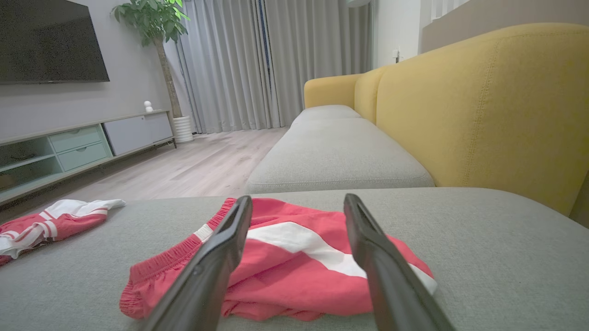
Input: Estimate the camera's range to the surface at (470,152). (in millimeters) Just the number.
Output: 531
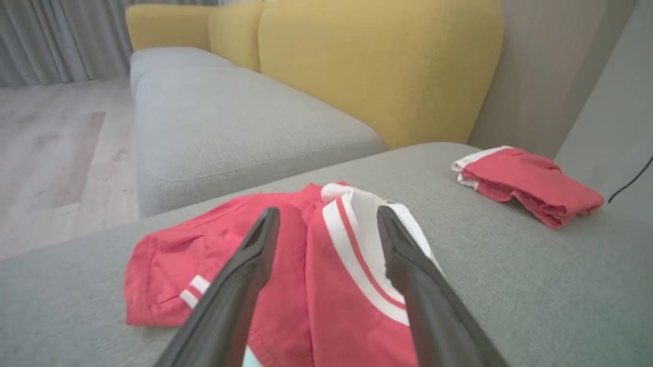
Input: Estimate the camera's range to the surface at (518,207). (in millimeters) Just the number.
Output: 324
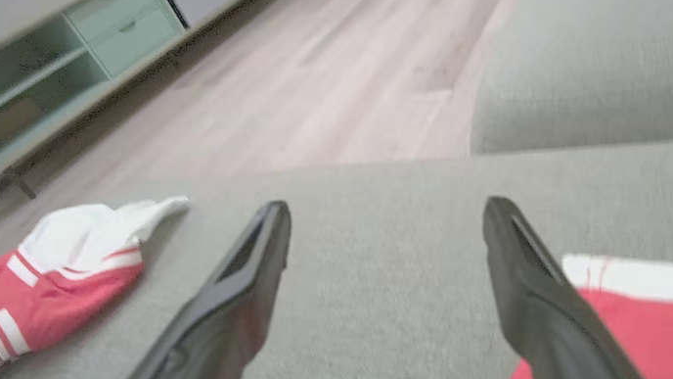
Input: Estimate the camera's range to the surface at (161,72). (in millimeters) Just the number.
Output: 2566
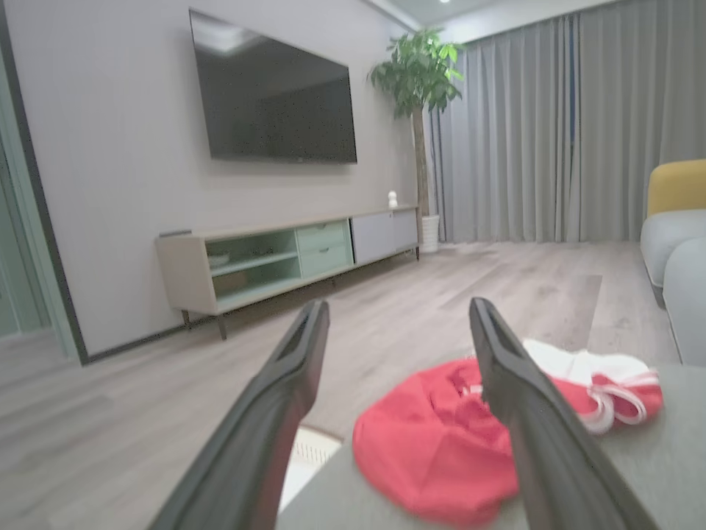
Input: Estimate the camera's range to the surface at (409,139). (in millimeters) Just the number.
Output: 3694
